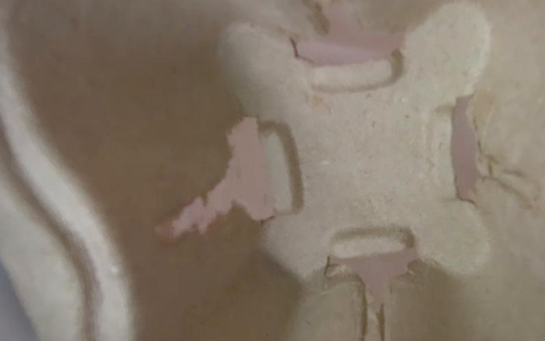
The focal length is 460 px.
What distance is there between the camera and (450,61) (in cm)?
8.8

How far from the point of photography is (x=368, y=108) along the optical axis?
0.331 ft

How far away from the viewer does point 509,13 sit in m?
0.071

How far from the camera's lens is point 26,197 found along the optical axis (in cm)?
7.5

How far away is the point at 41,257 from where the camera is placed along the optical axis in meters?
0.077

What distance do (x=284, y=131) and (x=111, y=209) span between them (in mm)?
42

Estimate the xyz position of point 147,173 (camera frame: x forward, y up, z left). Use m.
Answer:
(0.087, -0.001, 0.020)

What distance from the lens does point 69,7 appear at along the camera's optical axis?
0.241 ft

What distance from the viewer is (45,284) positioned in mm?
78

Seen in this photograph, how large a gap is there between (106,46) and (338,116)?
46 mm

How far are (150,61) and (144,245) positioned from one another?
0.094ft

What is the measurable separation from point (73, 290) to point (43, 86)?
0.093ft

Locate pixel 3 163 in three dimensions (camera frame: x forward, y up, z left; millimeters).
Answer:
(74, 0, 36)

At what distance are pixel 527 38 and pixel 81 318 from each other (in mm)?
83

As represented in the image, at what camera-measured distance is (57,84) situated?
76 millimetres

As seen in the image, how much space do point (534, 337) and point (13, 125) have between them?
0.293 ft

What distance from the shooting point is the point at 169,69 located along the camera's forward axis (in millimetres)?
88

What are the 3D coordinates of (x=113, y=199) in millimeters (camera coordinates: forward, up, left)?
(80, -5, 24)
